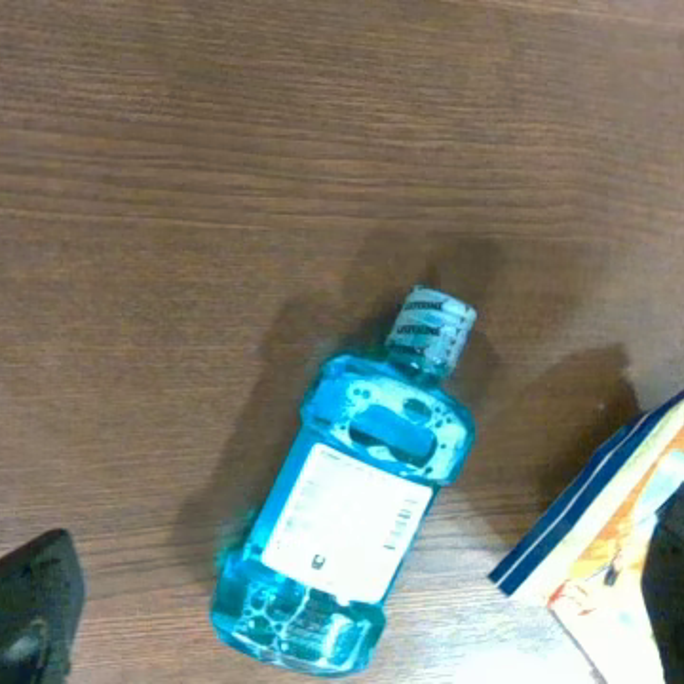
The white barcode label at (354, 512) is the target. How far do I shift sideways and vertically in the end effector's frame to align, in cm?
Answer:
It's 0.5 centimeters left and 10.6 centimeters down.
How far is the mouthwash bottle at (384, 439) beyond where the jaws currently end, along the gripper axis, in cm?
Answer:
The mouthwash bottle at (384, 439): 14.5 centimeters.
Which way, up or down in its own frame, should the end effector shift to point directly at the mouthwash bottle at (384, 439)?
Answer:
The gripper should go down.
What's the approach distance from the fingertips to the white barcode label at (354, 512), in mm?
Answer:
132 millimeters ahead.
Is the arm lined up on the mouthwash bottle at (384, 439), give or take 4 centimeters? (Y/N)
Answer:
N.
